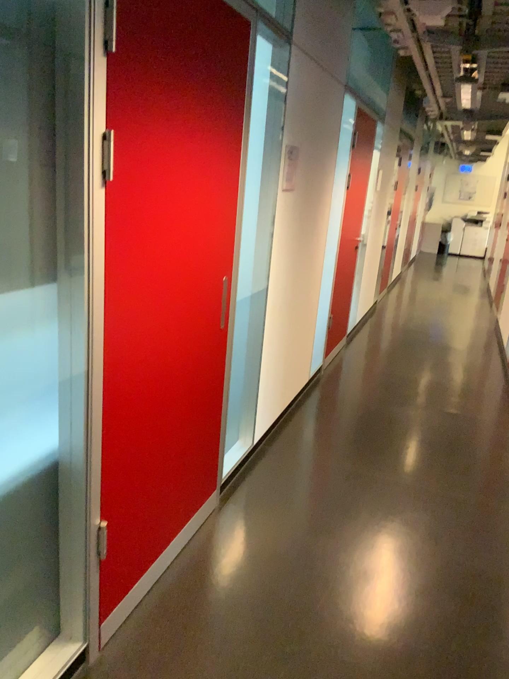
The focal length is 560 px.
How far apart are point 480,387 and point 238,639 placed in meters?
3.46

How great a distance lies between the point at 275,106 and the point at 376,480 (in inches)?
80.0

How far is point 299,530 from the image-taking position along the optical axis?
8.51 feet

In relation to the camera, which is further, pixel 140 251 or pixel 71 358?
pixel 140 251

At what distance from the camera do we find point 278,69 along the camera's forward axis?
265 centimetres

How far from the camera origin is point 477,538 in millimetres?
2658

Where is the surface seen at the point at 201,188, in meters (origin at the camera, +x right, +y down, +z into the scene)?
(-0.19, -0.51, 2.01)

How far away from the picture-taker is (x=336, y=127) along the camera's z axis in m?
3.80

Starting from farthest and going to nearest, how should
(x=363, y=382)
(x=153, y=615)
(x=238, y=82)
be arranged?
(x=363, y=382) → (x=238, y=82) → (x=153, y=615)

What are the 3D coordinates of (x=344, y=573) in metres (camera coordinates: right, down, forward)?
(0.38, 1.00, 2.33)

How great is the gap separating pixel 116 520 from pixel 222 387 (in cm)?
90

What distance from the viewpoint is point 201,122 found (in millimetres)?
1917

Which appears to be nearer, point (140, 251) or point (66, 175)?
point (66, 175)

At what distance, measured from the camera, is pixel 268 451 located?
3.32 meters

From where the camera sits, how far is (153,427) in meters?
1.98

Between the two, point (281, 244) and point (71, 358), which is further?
point (281, 244)

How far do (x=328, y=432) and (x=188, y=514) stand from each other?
144cm

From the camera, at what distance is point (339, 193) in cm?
425

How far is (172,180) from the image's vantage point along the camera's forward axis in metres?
1.80

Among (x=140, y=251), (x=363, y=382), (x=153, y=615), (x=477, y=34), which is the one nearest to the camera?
(x=140, y=251)

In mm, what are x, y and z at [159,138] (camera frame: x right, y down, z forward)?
(-280, -576, 1674)

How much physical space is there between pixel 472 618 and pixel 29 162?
2189 mm

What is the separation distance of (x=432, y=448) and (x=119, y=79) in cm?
290
